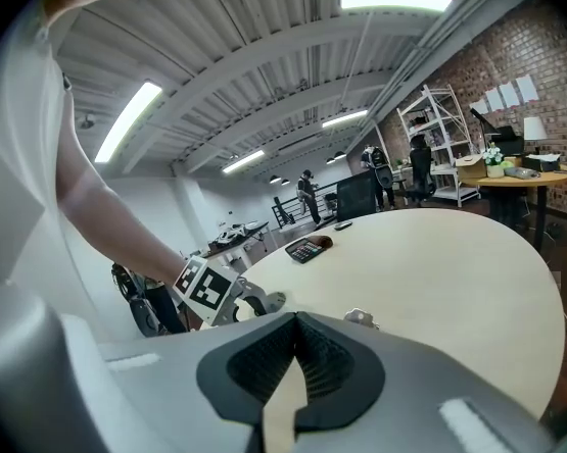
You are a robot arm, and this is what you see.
Between the surface at (403, 233) and the surface at (312, 328), the one more in the foreground is the surface at (312, 328).
The straight-line distance between the surface at (312, 328) and the surface at (226, 249) is 76.6 inches.
Looking through the camera, the surface at (256, 368) is about 2.5 inches away.
In the real scene, the surface at (403, 233) and the surface at (256, 368) are separated by 23.1 inches, point to point.
The actual distance between the surface at (366, 243) and the surface at (244, 233) is close to 68.3 inches.
